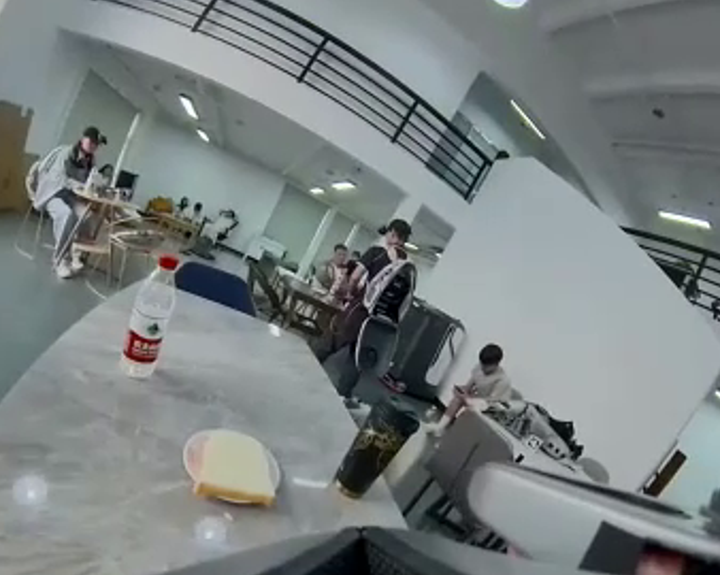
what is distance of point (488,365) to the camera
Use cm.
~247.0 centimetres.

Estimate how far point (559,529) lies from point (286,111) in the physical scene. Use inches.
~176.0 inches.

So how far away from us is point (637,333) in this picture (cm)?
~227.1 centimetres.

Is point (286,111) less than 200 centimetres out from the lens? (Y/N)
N.

